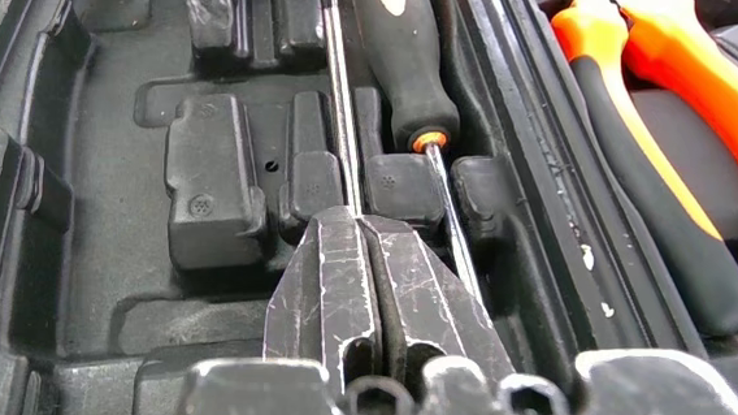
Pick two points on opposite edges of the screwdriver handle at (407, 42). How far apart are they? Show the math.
Physical size ~ 2.1 cm
Edges: (366, 53), (437, 36)
Apparent size = sqrt((437 - 366)**2 + (53 - 36)**2) = 73 px
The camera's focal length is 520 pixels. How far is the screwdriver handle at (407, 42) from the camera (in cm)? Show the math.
Depth = focal length * physical size / apparent size = 520 * 2.1 / 73 = 15.0 cm
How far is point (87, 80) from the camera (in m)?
0.16
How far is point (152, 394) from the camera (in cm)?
9.8
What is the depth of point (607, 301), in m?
0.10
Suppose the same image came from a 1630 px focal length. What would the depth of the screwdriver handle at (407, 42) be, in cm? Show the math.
Depth = focal length * physical size / apparent size = 1630 * 2.1 / 73 = 46.9 cm
